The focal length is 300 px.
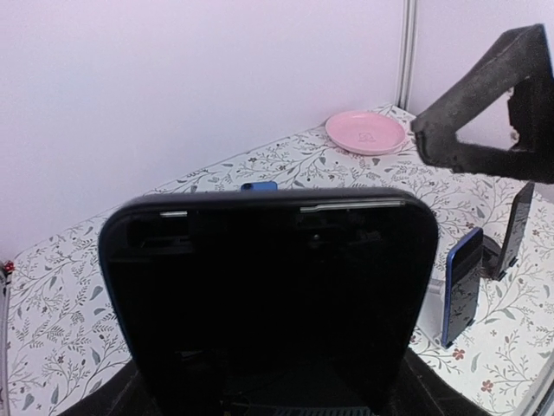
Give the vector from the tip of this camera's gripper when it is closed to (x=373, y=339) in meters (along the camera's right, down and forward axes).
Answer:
(0.025, -0.017, -0.026)

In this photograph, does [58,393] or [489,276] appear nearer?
[58,393]

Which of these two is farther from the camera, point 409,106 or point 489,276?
point 409,106

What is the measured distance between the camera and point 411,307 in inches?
2.55

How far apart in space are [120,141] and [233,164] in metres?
0.249

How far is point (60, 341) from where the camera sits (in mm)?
348

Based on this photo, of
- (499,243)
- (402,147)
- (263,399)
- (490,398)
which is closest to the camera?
(263,399)

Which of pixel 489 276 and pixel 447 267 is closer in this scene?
pixel 447 267

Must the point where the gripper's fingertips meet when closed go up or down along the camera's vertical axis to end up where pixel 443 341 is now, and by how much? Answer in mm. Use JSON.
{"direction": "down", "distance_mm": 115}

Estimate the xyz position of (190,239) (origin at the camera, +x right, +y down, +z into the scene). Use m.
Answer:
(-0.016, 0.007, 0.053)

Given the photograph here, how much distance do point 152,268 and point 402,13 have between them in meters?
0.898

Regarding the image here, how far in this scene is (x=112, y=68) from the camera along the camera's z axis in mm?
430

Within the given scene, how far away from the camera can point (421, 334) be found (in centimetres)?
33.4

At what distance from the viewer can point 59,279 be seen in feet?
1.438

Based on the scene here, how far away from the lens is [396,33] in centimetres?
69.2

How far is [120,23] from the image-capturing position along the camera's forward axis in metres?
0.393

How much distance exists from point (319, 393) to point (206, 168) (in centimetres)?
61.1

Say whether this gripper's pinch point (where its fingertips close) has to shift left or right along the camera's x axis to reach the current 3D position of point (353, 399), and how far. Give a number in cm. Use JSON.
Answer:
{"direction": "right", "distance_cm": 2.4}

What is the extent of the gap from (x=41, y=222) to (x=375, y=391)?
67.5 centimetres

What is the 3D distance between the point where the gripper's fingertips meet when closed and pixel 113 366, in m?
0.366

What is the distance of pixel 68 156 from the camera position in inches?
18.44

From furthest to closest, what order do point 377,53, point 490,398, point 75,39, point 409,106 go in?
point 409,106, point 377,53, point 75,39, point 490,398

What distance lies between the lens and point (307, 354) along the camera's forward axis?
0.067 meters

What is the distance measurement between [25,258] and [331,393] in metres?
0.693

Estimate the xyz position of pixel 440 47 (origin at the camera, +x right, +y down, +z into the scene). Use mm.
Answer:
(449, -423, 637)

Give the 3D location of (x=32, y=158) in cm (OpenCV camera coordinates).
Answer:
(-45.7, -8.6, 42.5)

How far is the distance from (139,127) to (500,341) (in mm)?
706
